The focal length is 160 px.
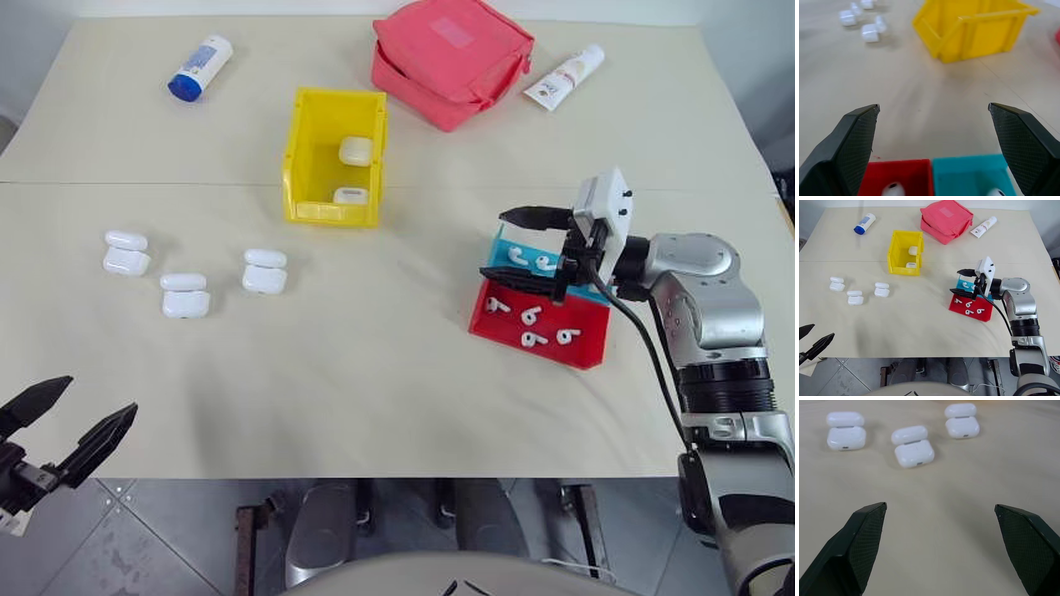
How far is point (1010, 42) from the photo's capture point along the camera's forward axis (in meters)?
0.288

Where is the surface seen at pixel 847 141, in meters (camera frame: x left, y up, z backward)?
(0.030, -0.017, -0.062)

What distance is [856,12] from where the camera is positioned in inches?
15.70

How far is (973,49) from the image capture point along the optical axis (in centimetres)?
27.0

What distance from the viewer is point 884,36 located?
0.340 m

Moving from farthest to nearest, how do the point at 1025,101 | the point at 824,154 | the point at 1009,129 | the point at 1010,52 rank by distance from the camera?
the point at 1010,52 → the point at 1025,101 → the point at 1009,129 → the point at 824,154

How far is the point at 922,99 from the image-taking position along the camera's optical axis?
230mm

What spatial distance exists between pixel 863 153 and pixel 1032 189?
7.3 cm

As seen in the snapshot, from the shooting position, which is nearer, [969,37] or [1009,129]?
[1009,129]

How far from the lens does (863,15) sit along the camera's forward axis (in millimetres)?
403

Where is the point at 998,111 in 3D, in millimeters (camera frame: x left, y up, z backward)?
(-41, -8, -92)

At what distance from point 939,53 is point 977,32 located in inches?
2.63

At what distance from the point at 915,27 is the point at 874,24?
8.0cm

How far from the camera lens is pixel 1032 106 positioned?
9.09 inches

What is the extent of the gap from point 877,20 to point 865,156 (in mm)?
310

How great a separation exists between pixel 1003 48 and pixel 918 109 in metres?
0.203

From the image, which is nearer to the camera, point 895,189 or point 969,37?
point 895,189

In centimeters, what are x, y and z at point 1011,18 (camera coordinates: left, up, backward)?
(-13.6, 12.7, -25.5)

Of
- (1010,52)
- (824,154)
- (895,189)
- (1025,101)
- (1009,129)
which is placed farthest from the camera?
(1010,52)

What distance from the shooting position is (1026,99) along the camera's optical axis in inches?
9.45

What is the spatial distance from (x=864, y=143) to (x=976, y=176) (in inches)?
4.51

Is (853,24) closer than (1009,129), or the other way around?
(1009,129)

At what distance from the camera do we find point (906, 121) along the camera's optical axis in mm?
204
